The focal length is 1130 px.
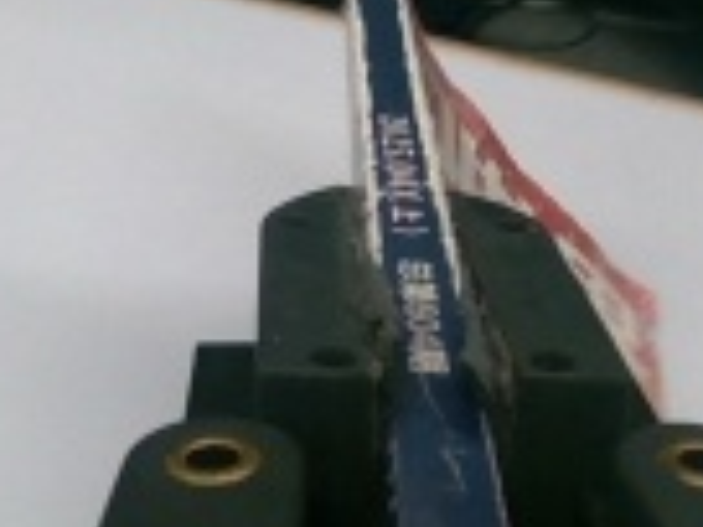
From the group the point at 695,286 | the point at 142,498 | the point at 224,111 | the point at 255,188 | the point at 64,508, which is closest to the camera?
the point at 142,498

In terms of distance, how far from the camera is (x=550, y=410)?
79 mm

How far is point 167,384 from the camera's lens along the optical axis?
1.056ft

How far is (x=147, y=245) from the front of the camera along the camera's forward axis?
375mm

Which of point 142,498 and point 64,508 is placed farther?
point 64,508

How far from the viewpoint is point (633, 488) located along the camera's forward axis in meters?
0.071

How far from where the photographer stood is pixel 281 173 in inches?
16.15

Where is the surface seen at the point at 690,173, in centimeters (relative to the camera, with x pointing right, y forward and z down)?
(12.3, 41.5, -3.3)

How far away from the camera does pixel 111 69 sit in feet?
1.553

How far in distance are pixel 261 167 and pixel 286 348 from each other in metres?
0.335

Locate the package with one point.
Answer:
(385, 64)

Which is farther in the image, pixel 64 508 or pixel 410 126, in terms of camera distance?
pixel 64 508

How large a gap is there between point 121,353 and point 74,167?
0.107m

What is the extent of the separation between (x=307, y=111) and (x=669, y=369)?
0.604ft

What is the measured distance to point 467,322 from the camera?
0.285ft

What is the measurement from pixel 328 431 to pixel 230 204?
31.9cm

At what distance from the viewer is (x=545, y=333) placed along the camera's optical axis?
8.5 centimetres

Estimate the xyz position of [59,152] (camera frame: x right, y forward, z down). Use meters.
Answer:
(-0.111, 0.419, -0.042)
